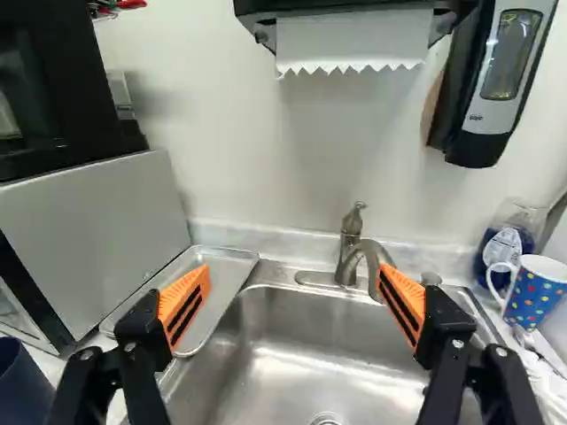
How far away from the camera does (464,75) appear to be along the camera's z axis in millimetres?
322

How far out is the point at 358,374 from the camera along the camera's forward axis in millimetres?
500

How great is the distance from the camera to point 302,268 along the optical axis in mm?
579

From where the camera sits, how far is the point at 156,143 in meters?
0.592

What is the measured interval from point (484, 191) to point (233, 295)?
0.609m

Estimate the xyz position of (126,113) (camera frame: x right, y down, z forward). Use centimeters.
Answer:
(-36.5, -24.0, 46.0)

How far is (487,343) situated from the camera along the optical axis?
0.379 m

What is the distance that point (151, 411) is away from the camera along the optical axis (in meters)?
0.078

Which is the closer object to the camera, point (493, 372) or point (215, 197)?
point (493, 372)

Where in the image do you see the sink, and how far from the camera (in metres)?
(306, 341), 0.541 metres

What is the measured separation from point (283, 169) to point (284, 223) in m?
0.158

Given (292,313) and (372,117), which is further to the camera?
(292,313)

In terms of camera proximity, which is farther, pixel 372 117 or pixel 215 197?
pixel 215 197

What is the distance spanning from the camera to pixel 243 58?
0.453 metres

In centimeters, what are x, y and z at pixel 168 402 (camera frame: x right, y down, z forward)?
(-18.3, 27.2, 30.9)

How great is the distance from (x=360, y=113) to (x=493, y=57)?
217mm

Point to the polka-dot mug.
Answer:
[534,294]

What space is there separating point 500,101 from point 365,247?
1.003ft

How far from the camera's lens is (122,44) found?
1.598 ft
